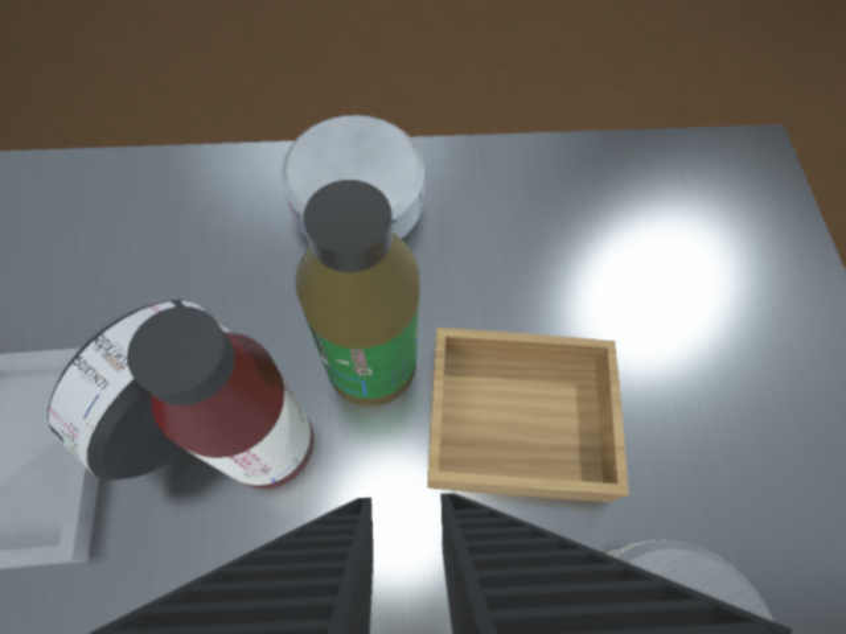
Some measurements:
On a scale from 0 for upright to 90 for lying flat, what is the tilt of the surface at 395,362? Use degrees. 0
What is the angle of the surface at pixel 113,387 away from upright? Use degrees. 78
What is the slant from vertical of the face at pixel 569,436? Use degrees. 90
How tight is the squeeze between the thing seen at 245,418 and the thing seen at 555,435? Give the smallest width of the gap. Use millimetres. 61
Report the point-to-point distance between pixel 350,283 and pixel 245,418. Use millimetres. 62
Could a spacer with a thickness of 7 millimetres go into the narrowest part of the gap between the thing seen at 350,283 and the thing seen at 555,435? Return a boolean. true
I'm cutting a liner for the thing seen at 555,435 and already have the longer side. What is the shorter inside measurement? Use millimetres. 70
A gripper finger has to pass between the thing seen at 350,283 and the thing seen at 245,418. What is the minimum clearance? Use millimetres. 20
